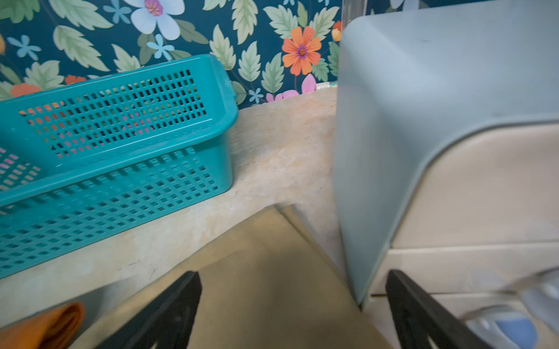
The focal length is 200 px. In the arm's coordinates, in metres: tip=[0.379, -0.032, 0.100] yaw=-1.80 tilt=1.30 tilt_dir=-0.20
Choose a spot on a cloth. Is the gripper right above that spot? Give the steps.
Cloth: at (276, 299)
Where the gripper would land: (297, 329)
Offset right in the picture ≈ -0.017 m
Offset up in the picture ≈ 0.019 m
Picture right, in the arm's axes = (cos(yaw), sin(yaw)) = (cos(-1.80), sin(-1.80)) = (-0.227, -0.974)
Picture up, in the arm's axes = (-sin(yaw), cos(yaw)) = (0.974, -0.227)
Move = offset right · picture right + offset up · picture up = -0.017 · (-0.227, -0.974) + 0.019 · (0.974, -0.227) = (0.022, 0.012) m
Target = tip + move = (0.379, -0.032) + (0.022, 0.012) = (0.401, -0.020) m
Distance to move = √(0.022² + 0.012²) = 0.025 m
Lined up (within 0.02 m)? 0.025 ≥ 0.02, so no
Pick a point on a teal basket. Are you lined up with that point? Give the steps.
Teal basket: at (140, 133)
Where the gripper would land: (297, 329)
Offset right in the picture ≈ -0.269 m
Offset up in the picture ≈ 0.269 m
Picture right, in the arm's axes = (cos(yaw), sin(yaw)) = (cos(-1.80), sin(-1.80)) = (-0.227, -0.974)
Picture up, in the arm's axes = (-sin(yaw), cos(yaw)) = (0.974, -0.227)
Move = offset right · picture right + offset up · picture up = -0.269 · (-0.227, -0.974) + 0.269 · (0.974, -0.227) = (0.323, 0.201) m
Target = tip + move = (0.379, -0.032) + (0.323, 0.201) = (0.702, 0.169) m
Distance to move = √(0.323² + 0.201²) = 0.380 m
Lined up (within 0.02 m)? 0.380 ≥ 0.02, so no
